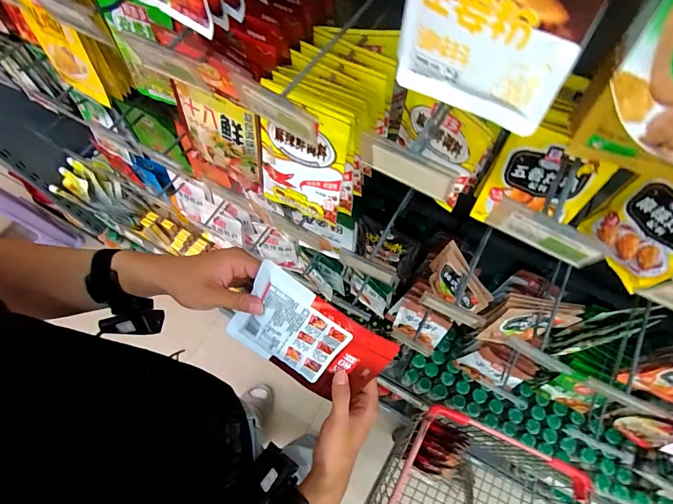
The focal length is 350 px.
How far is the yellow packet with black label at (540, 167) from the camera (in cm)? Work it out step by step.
Opposite edges: (488, 172), (615, 172)
Actual size ≈ 16.0 cm
Size in pixels = 615 − 488 = 127 px
Depth = focal length × actual size ÷ size in pixels = 350 × 16.0 ÷ 127 = 44.1 cm
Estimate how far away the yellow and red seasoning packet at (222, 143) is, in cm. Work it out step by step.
Opposite edges: (175, 83), (258, 190)
Actual size ≈ 20.9 cm
Size in pixels = √((258 − 175)² + (190 − 83)²) = 135 px
Depth = focal length × actual size ÷ size in pixels = 350 × 20.9 ÷ 135 = 54.2 cm
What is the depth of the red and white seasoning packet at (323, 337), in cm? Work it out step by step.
Opposite edges: (252, 284), (384, 370)
Actual size ≈ 18.3 cm
Size in pixels = √((384 − 252)² + (370 − 284)²) = 158 px
Depth = focal length × actual size ÷ size in pixels = 350 × 18.3 ÷ 158 = 40.5 cm
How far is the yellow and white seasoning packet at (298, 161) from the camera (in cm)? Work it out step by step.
Opposite edges: (315, 104), (316, 220)
Actual size ≈ 15.0 cm
Size in pixels = √((316 − 315)² + (220 − 104)²) = 116 px
Depth = focal length × actual size ÷ size in pixels = 350 × 15.0 ÷ 116 = 45.3 cm
